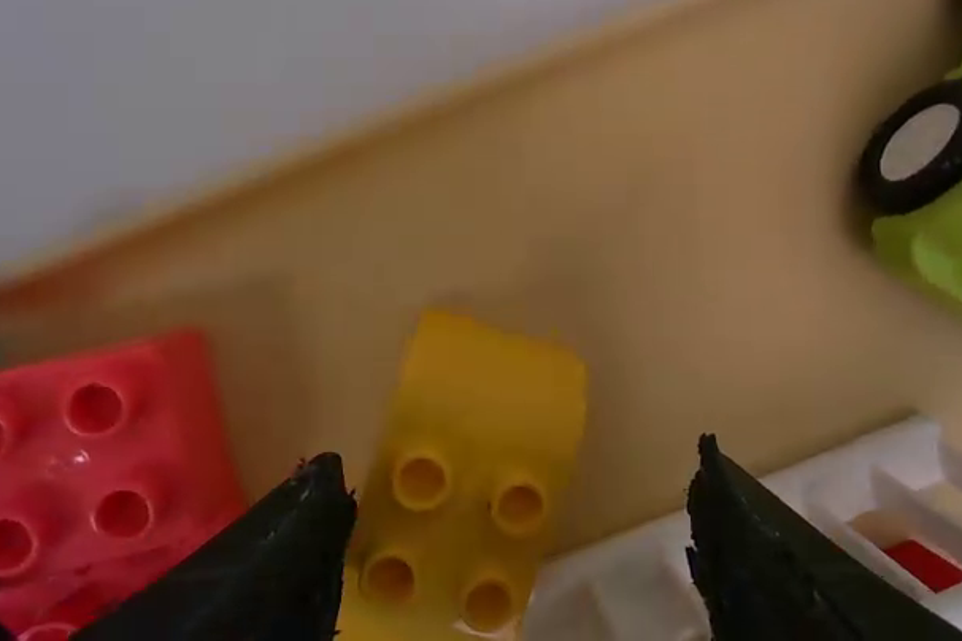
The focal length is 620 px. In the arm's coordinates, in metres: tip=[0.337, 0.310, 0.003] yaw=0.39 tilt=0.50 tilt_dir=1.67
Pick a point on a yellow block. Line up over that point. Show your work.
Yellow block: at (469, 421)
Where the gripper would land: (514, 486)
Error right in the image ≈ -0.007 m
Error up in the image ≈ 0.010 m
Image right, in the arm's axes = (cos(yaw), sin(yaw)) = (cos(0.39), sin(0.39)) = (0.925, 0.380)
Image up, in the arm's axes = (-sin(yaw), cos(yaw)) = (-0.380, 0.925)
Move = error right × image right + error up × image up = -0.007 × (0.925, 0.380) + 0.010 × (-0.380, 0.925) = (-0.010, 0.007) m
Goal = tip + move = (0.337, 0.310) + (-0.010, 0.007) = (0.327, 0.317) m
Distance to move = √((-0.010)² + 0.007²) = 0.012 m
Lined up before the move (within 0.02 m)? 0.012 < 0.02, so yes
